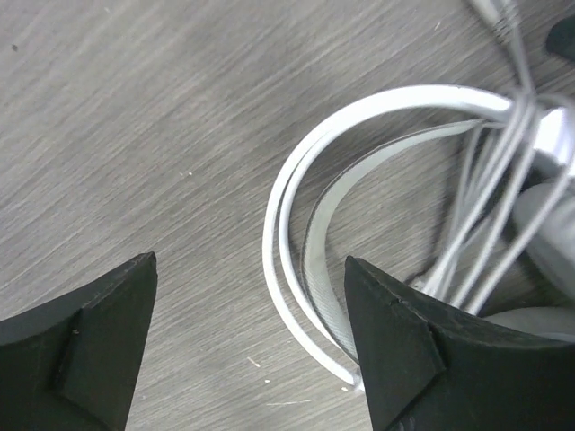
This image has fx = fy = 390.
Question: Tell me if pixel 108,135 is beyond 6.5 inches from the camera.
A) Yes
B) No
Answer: A) Yes

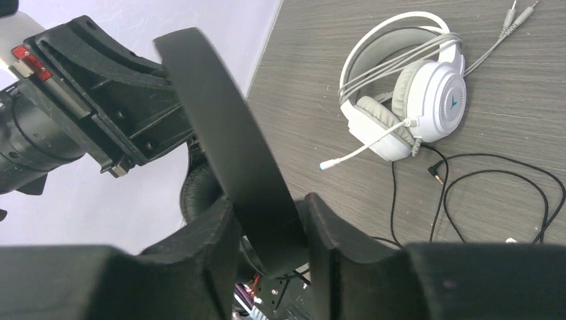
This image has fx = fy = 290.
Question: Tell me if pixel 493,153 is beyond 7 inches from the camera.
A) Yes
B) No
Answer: A) Yes

